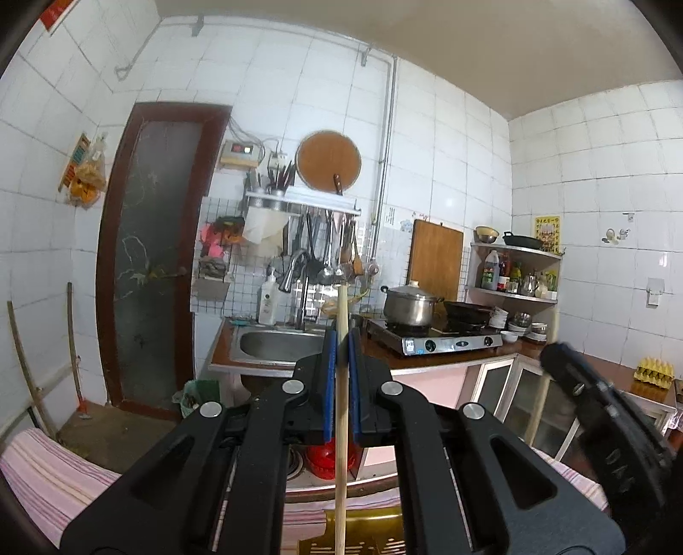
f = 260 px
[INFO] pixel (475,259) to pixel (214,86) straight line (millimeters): 2077
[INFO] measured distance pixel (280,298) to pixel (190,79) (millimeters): 1410
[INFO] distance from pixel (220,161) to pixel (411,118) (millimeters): 1245
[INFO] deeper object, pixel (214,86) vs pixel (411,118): pixel (411,118)
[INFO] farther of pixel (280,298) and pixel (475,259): pixel (475,259)
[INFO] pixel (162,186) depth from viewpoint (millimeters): 1101
